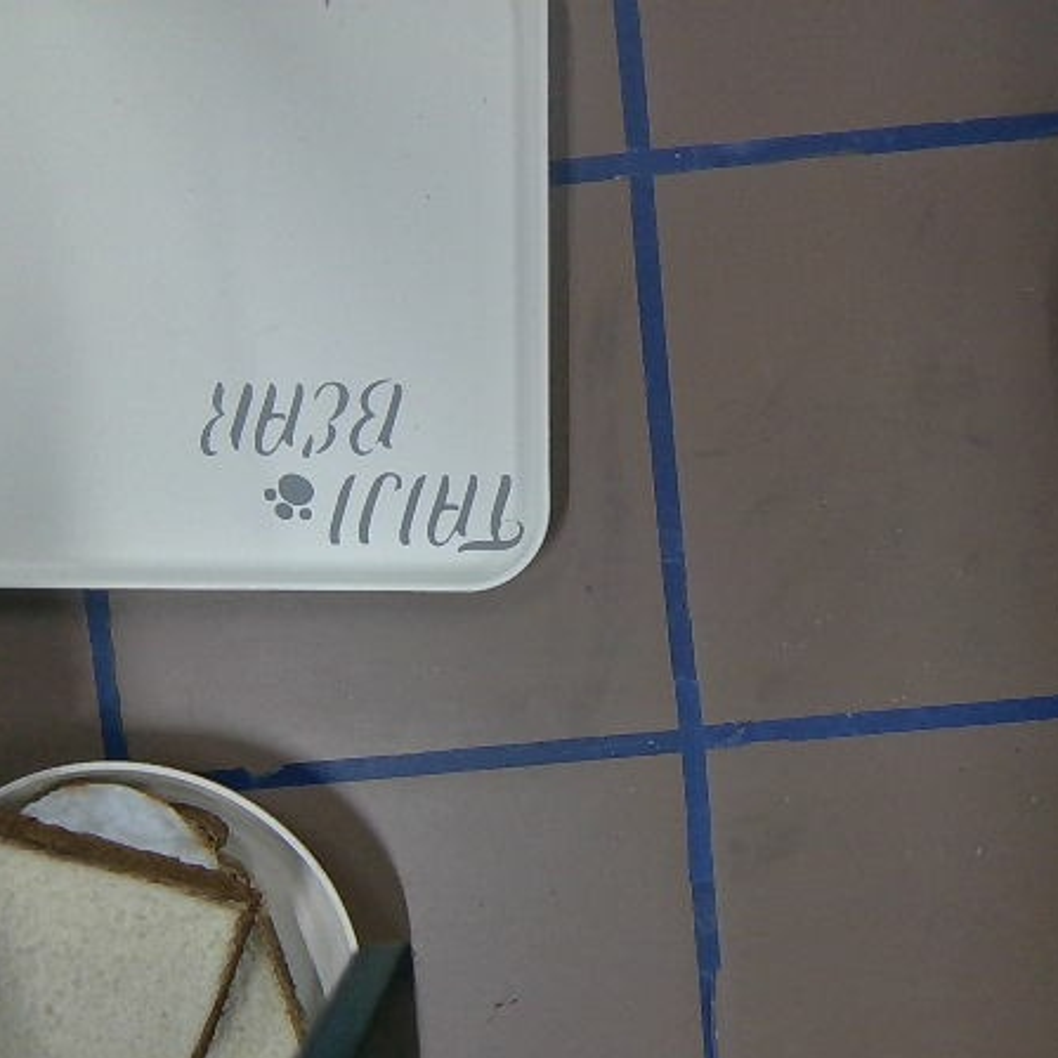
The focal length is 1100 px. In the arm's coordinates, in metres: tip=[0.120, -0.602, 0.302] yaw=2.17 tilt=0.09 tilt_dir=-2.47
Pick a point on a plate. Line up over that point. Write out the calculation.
Plate: at (312, 926)
Going straight down, the gripper lands at: (698, 686)
Error right in the image ≈ -0.169 m
Error up in the image ≈ -0.102 m
Image right, in the arm's axes = (cos(yaw), sin(yaw)) = (cos(2.17), sin(2.17)) = (-0.564, 0.826)
Image up, in the arm's axes = (-sin(yaw), cos(yaw)) = (-0.826, -0.564)
Move = error right · image right + error up · image up = -0.169 · (-0.564, 0.826) + (-0.102) · (-0.826, -0.564) = (0.180, -0.082) m
Goal = tip + move = (0.120, -0.602) + (0.180, -0.082) = (0.300, -0.684) m
Length of the move = √(0.180² + (-0.082)²) = 0.198 m
Lined up before the move (within 0.02 m)? 0.198 ≥ 0.02, so no
